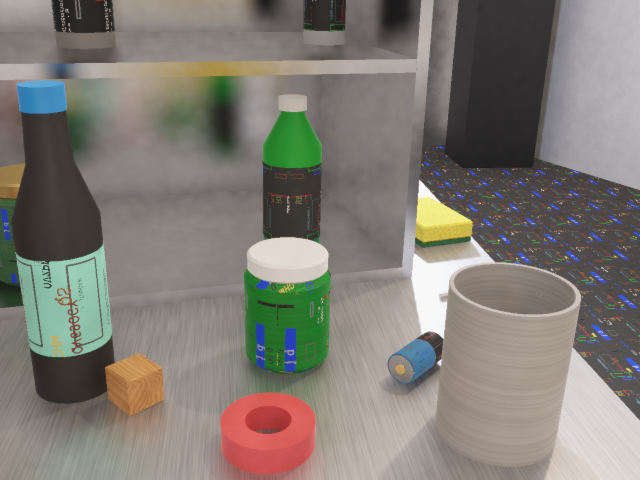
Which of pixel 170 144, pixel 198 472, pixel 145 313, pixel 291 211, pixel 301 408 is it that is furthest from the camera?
pixel 170 144

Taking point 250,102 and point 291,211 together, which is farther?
point 250,102

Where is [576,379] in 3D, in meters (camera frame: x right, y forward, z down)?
(0.209, 0.564, 0.114)

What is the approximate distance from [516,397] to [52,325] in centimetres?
32.2

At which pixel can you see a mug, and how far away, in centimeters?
(505, 361), 43.5 centimeters

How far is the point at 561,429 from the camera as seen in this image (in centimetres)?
50.1

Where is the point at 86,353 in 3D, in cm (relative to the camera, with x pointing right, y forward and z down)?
(-17.2, 50.9, 8.3)

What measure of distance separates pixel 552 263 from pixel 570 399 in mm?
2121

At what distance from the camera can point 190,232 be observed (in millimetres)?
823

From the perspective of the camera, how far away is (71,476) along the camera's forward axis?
0.44 metres

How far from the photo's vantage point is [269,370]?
1.840 feet

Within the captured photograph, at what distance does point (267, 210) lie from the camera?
751 millimetres

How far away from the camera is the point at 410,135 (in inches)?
27.18

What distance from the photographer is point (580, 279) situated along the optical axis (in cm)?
242.1

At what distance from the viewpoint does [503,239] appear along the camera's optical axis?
2.77 m

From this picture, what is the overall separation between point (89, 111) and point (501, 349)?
65.6 centimetres

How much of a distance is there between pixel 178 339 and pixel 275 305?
12.4cm

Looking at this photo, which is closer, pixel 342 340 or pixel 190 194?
pixel 342 340
